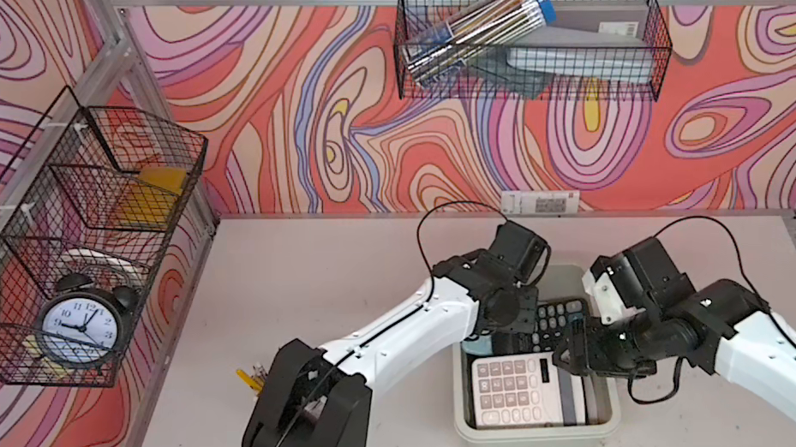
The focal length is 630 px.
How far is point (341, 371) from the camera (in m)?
0.530
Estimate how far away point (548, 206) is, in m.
1.232
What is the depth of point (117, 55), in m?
0.937
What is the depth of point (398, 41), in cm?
80.2
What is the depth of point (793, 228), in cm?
124.9
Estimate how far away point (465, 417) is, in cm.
80.9
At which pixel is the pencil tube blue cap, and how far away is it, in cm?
(525, 6), 79.1 cm
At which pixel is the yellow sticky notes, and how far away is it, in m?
(151, 200), 0.799 m
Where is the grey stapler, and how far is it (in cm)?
(599, 53), 89.8 cm
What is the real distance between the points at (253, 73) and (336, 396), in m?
0.724
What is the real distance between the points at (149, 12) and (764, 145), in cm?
105.9
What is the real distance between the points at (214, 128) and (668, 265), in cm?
84.9
